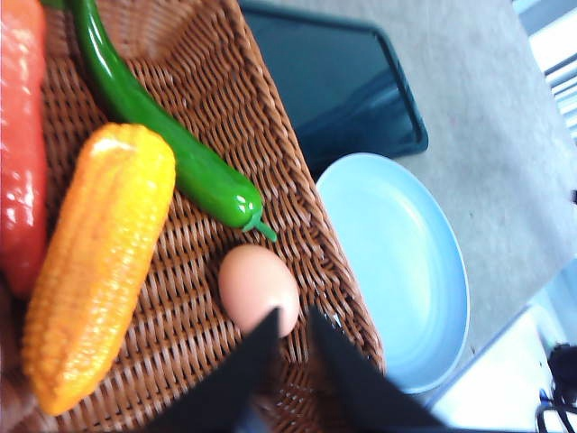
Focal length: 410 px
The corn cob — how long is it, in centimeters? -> Approximately 13 centimetres
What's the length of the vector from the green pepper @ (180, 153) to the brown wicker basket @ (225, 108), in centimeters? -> Approximately 5 centimetres
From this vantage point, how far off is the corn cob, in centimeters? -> Approximately 18 centimetres
